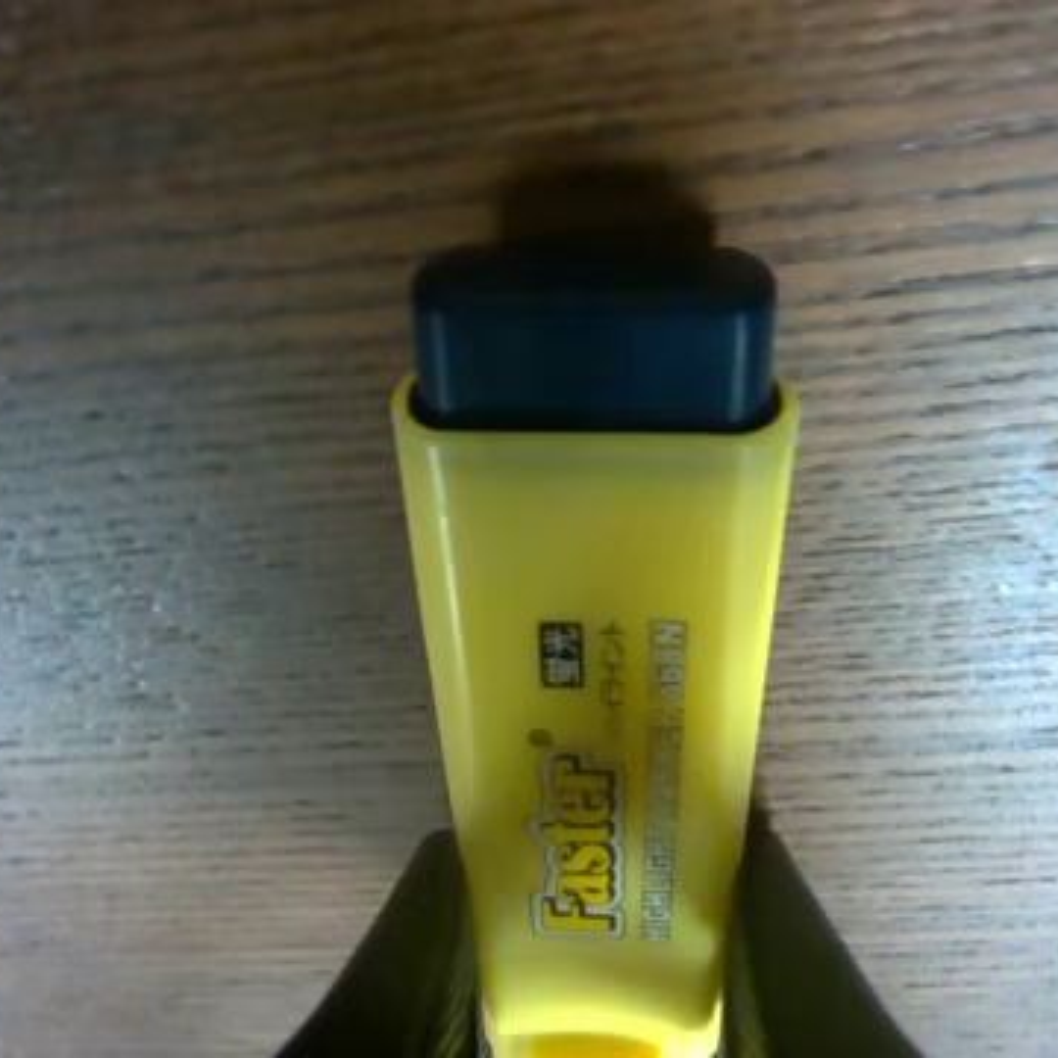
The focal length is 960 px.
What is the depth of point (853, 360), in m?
0.070
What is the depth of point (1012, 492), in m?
0.075
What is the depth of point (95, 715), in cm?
9.3
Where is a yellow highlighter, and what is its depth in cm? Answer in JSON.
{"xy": [592, 412], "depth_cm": 5.9}
